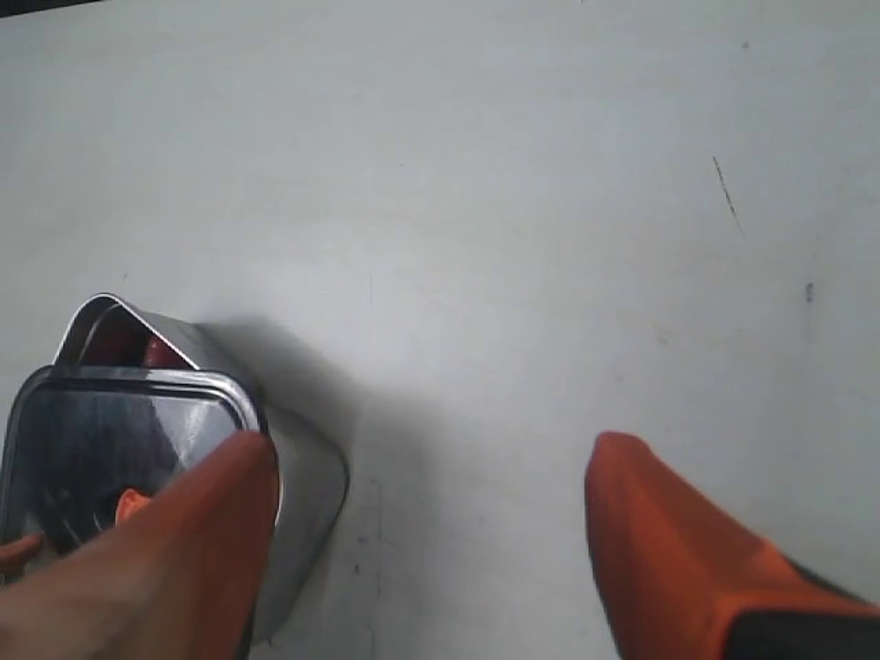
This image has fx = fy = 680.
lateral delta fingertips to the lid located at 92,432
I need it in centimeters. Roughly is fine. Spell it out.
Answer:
Left by nineteen centimetres.
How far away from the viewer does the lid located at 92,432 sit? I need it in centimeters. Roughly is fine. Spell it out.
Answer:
Thirty-nine centimetres.
